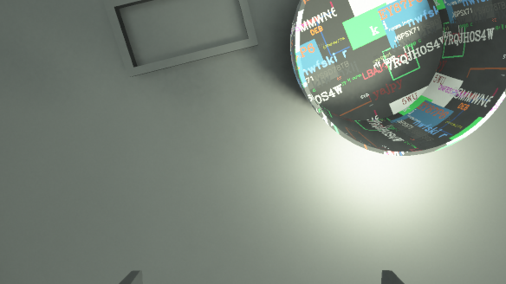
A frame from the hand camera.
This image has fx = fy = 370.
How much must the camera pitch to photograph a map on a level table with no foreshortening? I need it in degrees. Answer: Approx. 13 degrees.
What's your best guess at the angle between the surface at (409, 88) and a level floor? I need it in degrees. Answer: Approx. 0 degrees.
